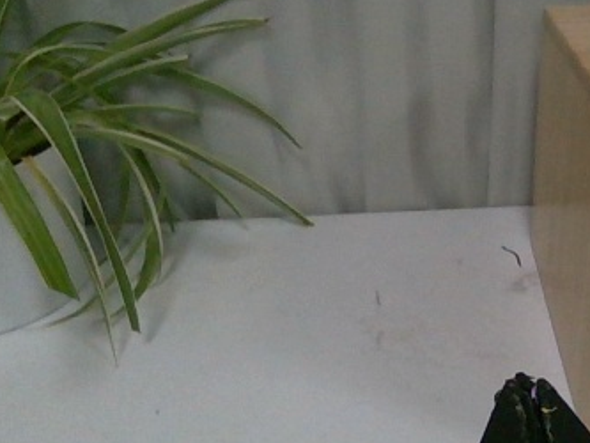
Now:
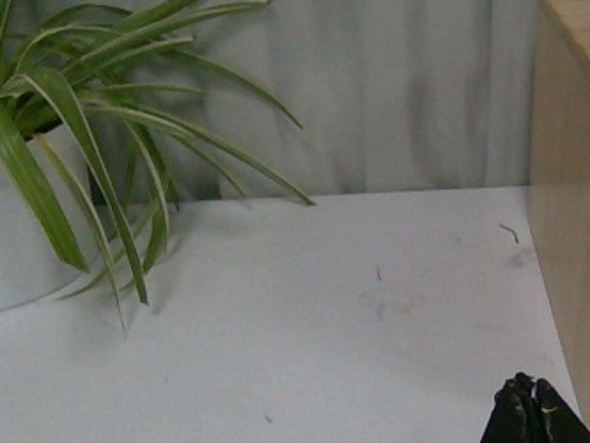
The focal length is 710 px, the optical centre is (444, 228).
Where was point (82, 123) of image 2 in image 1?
[72, 146]
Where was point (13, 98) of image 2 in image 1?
[1, 121]
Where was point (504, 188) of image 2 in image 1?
[506, 208]
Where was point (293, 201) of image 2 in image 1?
[290, 221]
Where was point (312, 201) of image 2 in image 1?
[310, 221]
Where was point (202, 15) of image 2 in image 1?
[198, 32]
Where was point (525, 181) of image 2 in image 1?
[528, 201]
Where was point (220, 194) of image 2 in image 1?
[216, 213]
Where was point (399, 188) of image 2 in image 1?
[399, 208]
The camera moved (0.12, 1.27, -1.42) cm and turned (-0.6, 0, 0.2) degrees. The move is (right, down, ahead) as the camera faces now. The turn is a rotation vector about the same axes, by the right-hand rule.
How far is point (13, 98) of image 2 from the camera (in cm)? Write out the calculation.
Match in image 1: (1, 121)
Lens distortion: too large to triangulate
Depth by eye ≈ 45.4 cm
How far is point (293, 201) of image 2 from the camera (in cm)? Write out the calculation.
Match in image 1: (290, 221)
Lens distortion: small
With the camera's turn undone = (290, 221) rotated by (0.6, 0, -0.2) degrees = (290, 214)
Parallax in y = 214 - 201 = 13 px
Pixels from centre = 214 - 228 = -14 px
Depth = (focal length * move down - pixels from centre * move ahead) / parallax = (710 * 1.27 - (-14) * (-1.42)) / 13 = (901.7 - 19.88) / 13 = 881.82 / 13 = 67.8 cm
